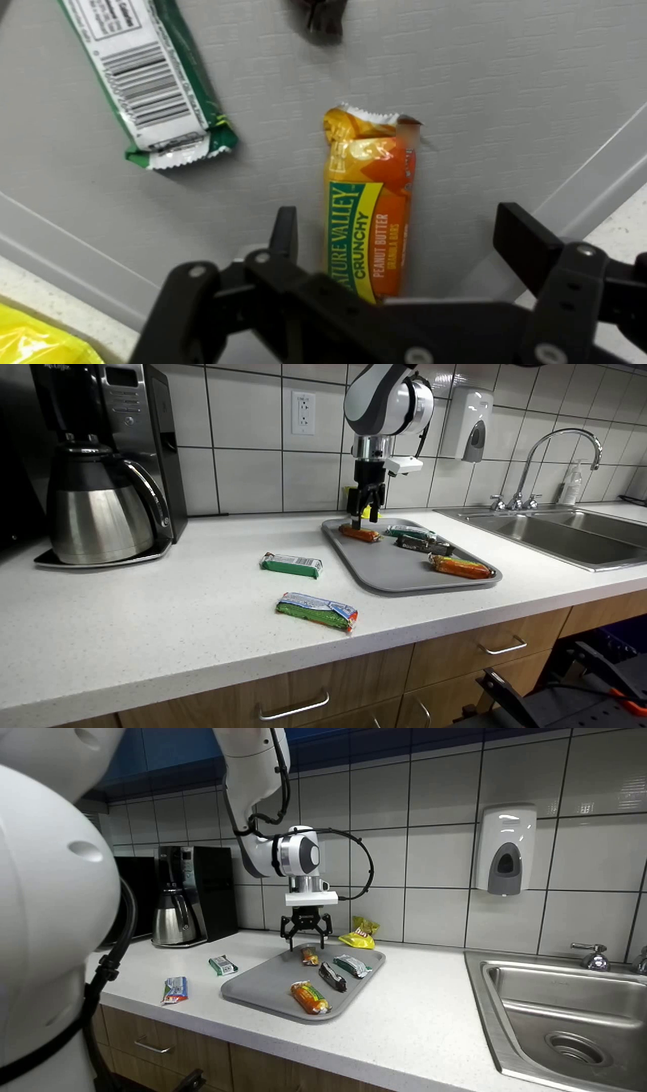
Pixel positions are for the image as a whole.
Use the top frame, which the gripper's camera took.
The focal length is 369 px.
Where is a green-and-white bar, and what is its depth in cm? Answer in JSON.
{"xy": [146, 91], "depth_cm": 15.5}
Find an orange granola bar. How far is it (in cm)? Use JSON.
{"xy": [369, 202], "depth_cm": 17.1}
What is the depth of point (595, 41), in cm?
17.3
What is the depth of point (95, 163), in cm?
19.0
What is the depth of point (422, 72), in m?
0.177
